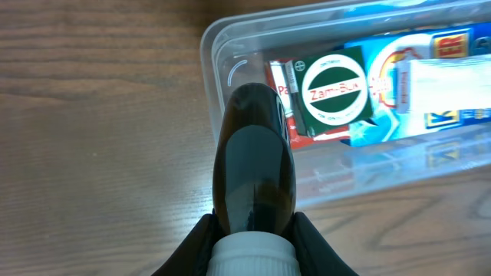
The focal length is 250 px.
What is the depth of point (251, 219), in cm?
8.0
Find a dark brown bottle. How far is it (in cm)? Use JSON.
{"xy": [253, 164], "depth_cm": 9.2}
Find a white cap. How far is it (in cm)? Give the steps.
Location: (252, 257)
Edge pixels: (212, 253), (294, 253)
Size in the image = 294 - 212 = 82 px
Physical size ≈ 2.5 cm
Distance = focal length × physical size / size in the image = 250 × 2.5 / 82 = 7.6 cm
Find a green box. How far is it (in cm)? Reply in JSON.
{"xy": [335, 86], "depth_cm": 20.6}
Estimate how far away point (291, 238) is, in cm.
8.4
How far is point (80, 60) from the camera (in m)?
0.23
